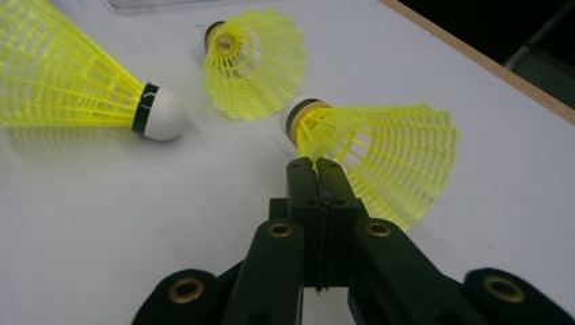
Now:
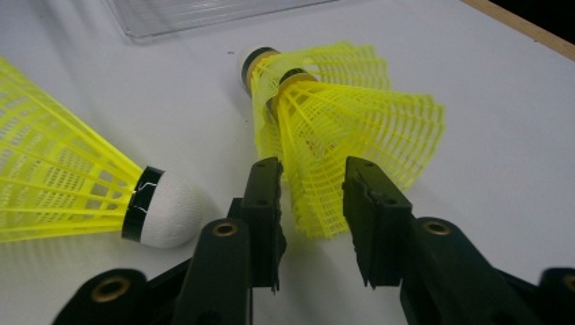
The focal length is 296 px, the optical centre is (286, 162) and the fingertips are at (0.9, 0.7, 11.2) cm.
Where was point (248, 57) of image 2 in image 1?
[209, 28]
